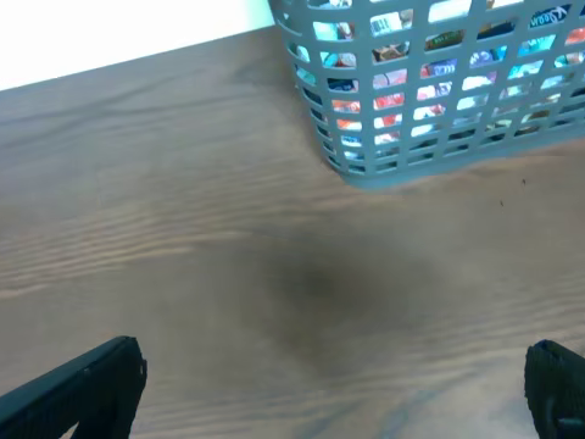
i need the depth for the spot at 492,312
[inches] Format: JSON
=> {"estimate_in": 13.2}
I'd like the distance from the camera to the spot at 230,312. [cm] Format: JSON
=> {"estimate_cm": 38.4}
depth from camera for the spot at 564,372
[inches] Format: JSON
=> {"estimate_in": 2.9}
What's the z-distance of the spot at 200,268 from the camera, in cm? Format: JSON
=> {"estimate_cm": 41.4}
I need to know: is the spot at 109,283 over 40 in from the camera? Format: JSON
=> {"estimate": false}
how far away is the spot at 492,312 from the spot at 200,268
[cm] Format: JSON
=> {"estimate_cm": 28.4}
